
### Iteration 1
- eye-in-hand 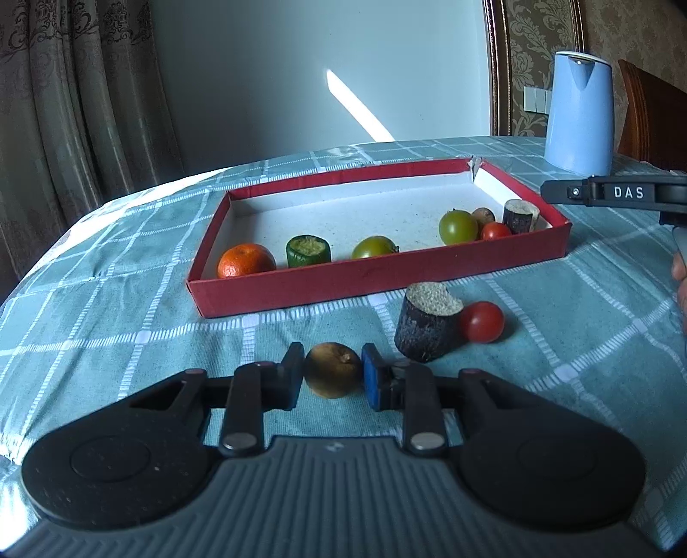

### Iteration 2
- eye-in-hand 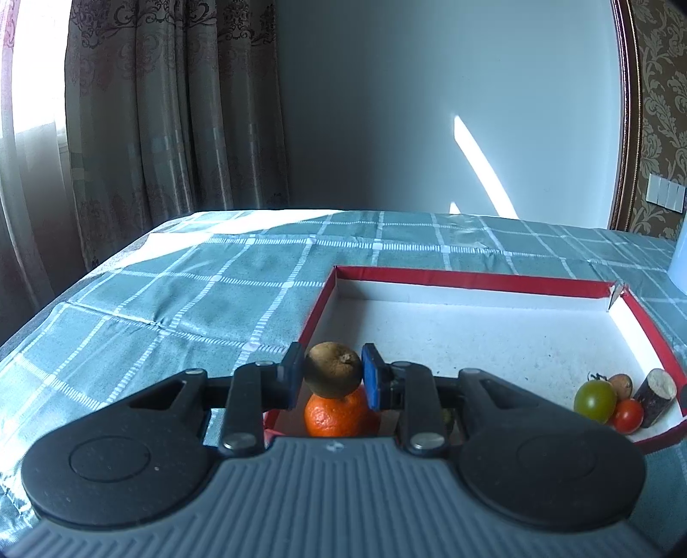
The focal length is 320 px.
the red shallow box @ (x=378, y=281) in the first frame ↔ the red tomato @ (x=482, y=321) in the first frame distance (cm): 7.8
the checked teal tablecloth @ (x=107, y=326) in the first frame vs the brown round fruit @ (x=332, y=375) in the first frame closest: brown round fruit
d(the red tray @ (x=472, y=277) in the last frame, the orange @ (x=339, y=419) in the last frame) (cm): 19.5
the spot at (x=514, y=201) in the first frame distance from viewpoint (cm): 25.7
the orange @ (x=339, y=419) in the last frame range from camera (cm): 15.8
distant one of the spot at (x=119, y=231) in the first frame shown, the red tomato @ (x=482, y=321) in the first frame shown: spot at (x=119, y=231) in the first frame shown
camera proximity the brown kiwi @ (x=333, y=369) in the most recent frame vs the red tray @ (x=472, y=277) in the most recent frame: brown kiwi
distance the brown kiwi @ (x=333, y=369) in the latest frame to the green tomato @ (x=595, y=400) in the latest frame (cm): 17.7
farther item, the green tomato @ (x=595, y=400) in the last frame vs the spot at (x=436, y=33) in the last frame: spot at (x=436, y=33) in the last frame
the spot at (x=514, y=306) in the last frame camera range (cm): 28.0
